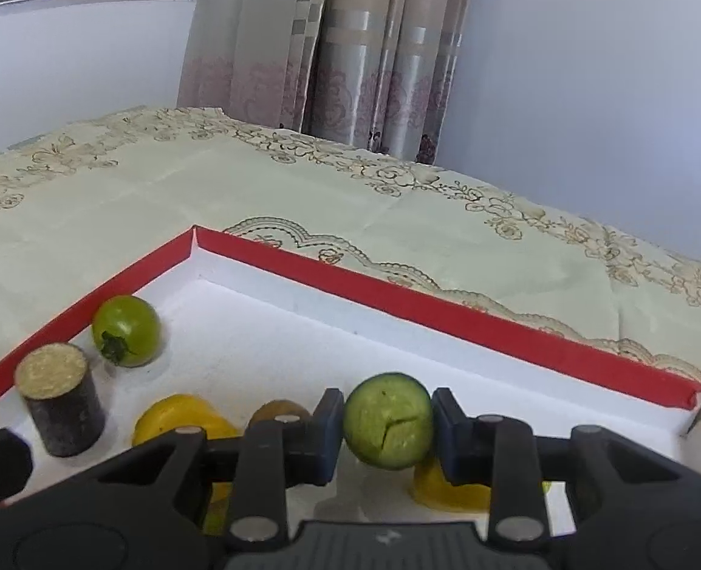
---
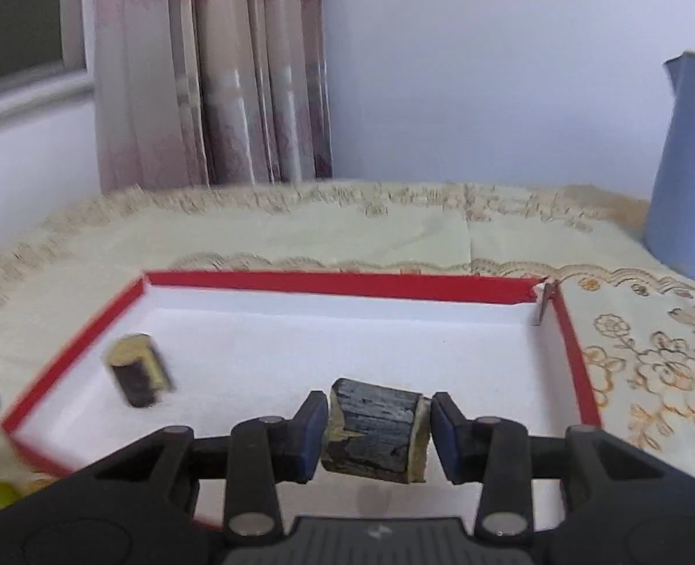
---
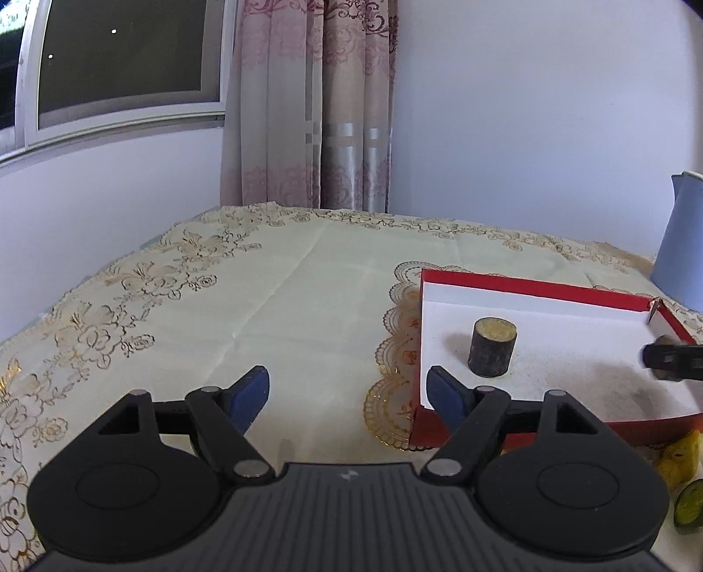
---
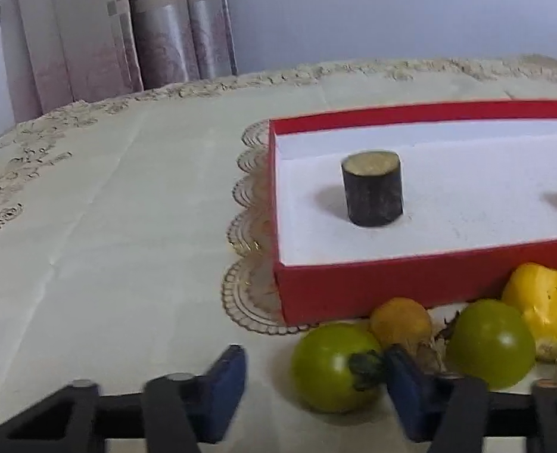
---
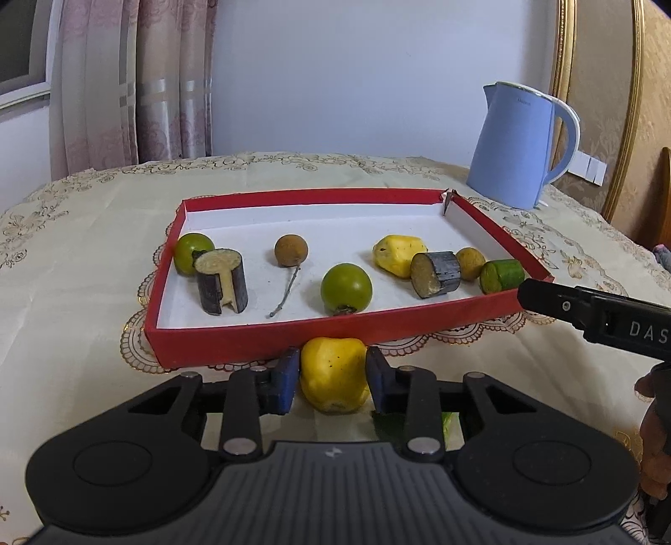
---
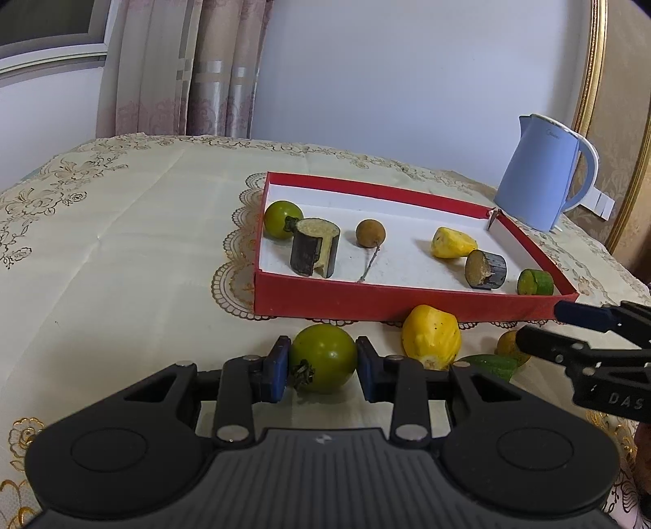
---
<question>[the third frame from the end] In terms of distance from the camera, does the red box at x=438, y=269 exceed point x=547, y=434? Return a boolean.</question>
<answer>true</answer>
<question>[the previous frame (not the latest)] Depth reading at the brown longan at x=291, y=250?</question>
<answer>9.6 inches</answer>
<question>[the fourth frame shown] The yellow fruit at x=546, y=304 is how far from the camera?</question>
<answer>6.1 inches</answer>
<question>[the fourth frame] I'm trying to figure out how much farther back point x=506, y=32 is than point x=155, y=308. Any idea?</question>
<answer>29.6 inches</answer>
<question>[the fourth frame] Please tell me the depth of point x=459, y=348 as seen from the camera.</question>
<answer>5.9 inches</answer>
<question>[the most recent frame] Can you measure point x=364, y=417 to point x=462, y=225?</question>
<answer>12.6 inches</answer>
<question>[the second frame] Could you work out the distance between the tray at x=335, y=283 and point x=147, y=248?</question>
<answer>10.9 inches</answer>
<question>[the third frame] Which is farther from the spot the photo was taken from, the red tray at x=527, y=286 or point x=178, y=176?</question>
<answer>point x=178, y=176</answer>
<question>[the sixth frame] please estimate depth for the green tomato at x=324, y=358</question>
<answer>5.1 inches</answer>
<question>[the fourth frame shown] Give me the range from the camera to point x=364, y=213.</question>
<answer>9.8 inches</answer>
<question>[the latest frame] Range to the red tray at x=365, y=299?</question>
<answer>7.4 inches</answer>
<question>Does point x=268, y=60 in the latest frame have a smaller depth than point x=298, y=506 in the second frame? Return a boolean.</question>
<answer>false</answer>
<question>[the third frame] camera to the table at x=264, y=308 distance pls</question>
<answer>12.1 inches</answer>
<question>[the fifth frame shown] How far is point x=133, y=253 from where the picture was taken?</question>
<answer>10.2 inches</answer>
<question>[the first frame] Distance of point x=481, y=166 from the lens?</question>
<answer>44.7 inches</answer>
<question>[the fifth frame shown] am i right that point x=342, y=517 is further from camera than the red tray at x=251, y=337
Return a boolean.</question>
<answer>false</answer>
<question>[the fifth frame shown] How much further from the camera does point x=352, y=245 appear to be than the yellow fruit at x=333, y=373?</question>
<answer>6.2 inches</answer>
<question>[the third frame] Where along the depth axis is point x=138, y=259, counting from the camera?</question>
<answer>16.1 inches</answer>
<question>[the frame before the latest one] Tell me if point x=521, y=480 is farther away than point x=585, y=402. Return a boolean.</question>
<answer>false</answer>
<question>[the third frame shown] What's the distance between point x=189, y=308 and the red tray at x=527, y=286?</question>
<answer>13.5 inches</answer>
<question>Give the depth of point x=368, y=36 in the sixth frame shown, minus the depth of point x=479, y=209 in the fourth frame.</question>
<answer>25.5 inches</answer>
